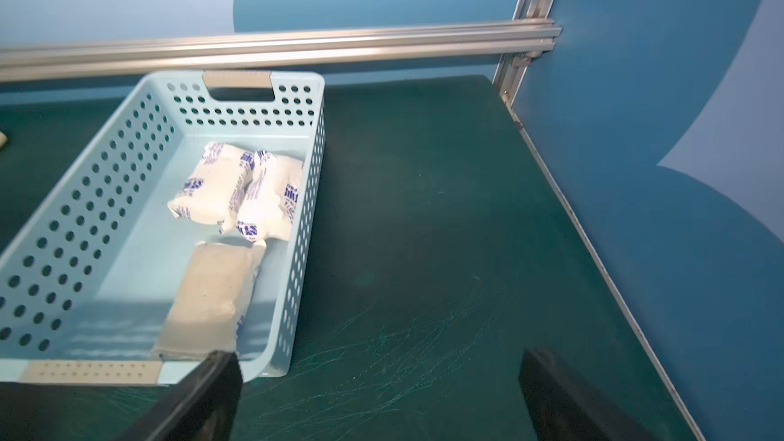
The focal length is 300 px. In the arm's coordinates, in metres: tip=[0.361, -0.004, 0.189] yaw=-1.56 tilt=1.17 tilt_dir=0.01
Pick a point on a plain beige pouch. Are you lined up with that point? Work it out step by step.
Plain beige pouch: at (212, 299)
Where the gripper would land if lowered straight down: (373, 433)
Gap right in the picture ≈ -0.134 m
Gap up in the picture ≈ 0.079 m
Picture right, in the arm's axes = (cos(yaw), sin(yaw)) = (cos(-1.56), sin(-1.56)) = (0.011, -1.000)
Picture up, in the arm's axes = (-sin(yaw), cos(yaw)) = (1.000, 0.011)
Move = gap right × picture right + gap up × picture up = -0.134 × (0.011, -1.000) + 0.079 × (1.000, 0.011) = (0.078, 0.135) m
Target = tip + move = (0.361, -0.004) + (0.078, 0.135) = (0.439, 0.131) m
Length of the move = √(0.078² + 0.135²) = 0.156 m
Lined up (within 0.02 m)? 0.156 ≥ 0.02, so no
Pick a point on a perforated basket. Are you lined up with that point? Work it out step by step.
Perforated basket: at (62, 316)
Where the gripper would land if lowered straight down: (373, 433)
Gap right in the picture ≈ -0.267 m
Gap up in the picture ≈ 0.071 m
Picture right, in the arm's axes = (cos(yaw), sin(yaw)) = (cos(-1.56), sin(-1.56)) = (0.011, -1.000)
Picture up, in the arm's axes = (-sin(yaw), cos(yaw)) = (1.000, 0.011)
Move = gap right × picture right + gap up × picture up = -0.267 × (0.011, -1.000) + 0.071 × (1.000, 0.011) = (0.068, 0.268) m
Target = tip + move = (0.361, -0.004) + (0.068, 0.268) = (0.429, 0.264) m
Length of the move = √(0.068² + 0.268²) = 0.276 m
Lined up (within 0.02 m)? 0.276 ≥ 0.02, so no
